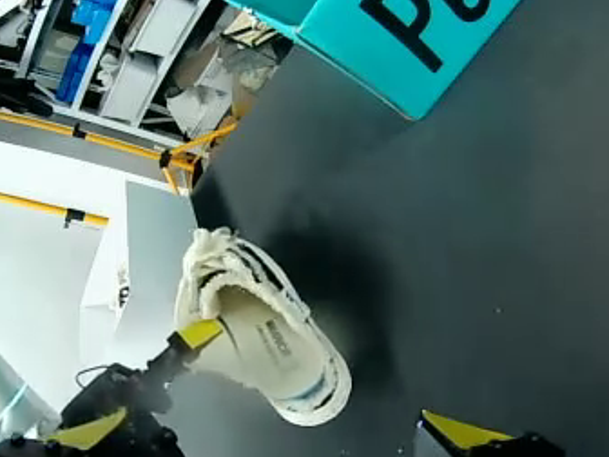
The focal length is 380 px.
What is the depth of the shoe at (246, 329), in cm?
34.8
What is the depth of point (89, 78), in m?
1.868
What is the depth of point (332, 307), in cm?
37.6
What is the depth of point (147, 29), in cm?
169.1
